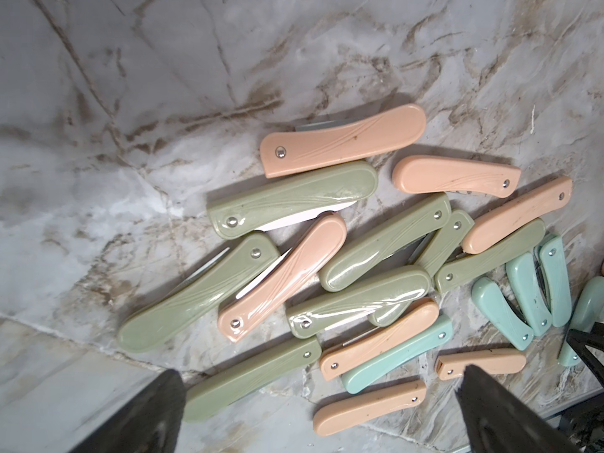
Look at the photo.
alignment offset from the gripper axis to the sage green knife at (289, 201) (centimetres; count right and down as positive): -1.8, -2.7
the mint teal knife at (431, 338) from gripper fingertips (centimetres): 15.6
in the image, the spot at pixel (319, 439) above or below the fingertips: below
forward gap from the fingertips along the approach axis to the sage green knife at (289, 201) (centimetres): 8.3
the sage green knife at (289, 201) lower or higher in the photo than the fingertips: higher
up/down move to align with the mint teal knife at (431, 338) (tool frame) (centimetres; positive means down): 8.8
